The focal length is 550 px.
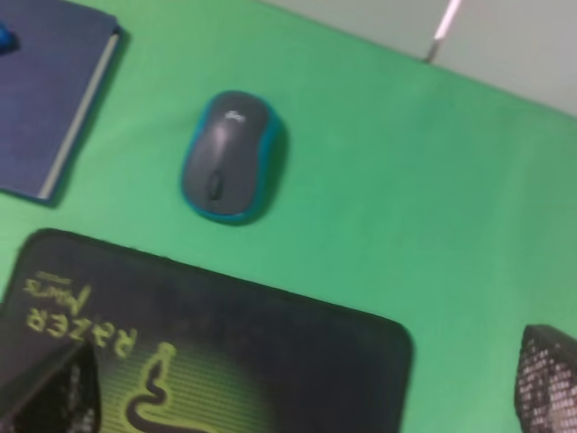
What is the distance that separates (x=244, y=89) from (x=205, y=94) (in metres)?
0.031

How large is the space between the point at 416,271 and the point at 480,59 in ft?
0.549

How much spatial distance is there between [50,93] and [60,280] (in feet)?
0.453

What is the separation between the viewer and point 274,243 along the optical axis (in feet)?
1.282

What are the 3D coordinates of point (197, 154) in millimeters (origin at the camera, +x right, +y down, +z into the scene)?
(-64, -43, 377)

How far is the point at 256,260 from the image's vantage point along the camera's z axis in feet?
1.269

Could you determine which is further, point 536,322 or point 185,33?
point 185,33

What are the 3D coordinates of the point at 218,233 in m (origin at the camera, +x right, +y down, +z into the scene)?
(-0.051, 0.011, 0.391)

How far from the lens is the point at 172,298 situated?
37.7 centimetres

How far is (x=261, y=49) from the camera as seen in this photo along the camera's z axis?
0.435 m

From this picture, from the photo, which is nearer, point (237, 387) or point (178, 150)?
point (237, 387)

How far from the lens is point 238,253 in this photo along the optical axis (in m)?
0.388

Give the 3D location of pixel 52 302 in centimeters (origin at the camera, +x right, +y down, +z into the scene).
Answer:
(-16.0, 5.7, 37.4)

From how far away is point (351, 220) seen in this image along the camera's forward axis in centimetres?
39.8

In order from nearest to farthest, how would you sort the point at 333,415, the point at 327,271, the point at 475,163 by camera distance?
the point at 333,415 → the point at 327,271 → the point at 475,163

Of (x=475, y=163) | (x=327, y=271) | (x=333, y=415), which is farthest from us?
(x=475, y=163)

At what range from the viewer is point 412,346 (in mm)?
374

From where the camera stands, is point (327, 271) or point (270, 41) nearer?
point (327, 271)

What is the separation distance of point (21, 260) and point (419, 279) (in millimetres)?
276

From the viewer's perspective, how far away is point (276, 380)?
0.365 m

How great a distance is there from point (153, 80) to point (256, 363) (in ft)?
0.738

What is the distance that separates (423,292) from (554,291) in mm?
92

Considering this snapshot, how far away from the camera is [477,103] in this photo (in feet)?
1.406
